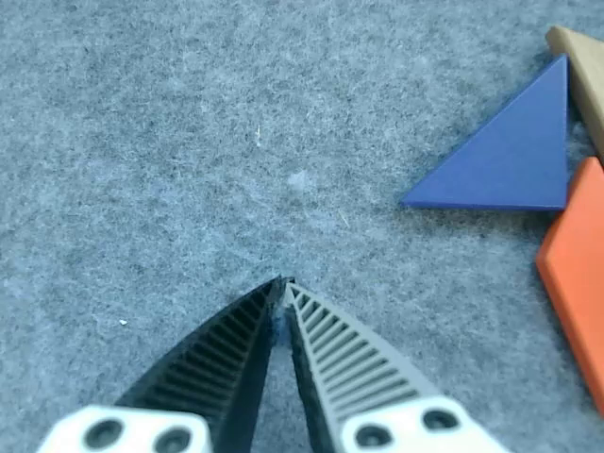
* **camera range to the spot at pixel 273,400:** 0.135 m
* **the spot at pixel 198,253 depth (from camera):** 0.147 m
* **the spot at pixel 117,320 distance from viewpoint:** 0.150 m
